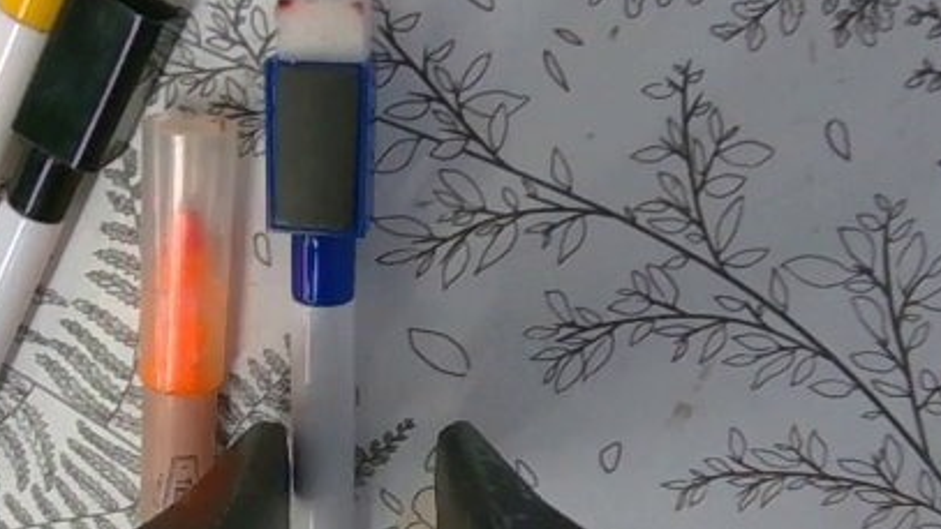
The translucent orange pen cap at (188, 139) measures 0.012 meters across.
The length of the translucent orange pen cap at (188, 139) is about 0.039 meters.
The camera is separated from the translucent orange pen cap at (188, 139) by 0.127 meters.
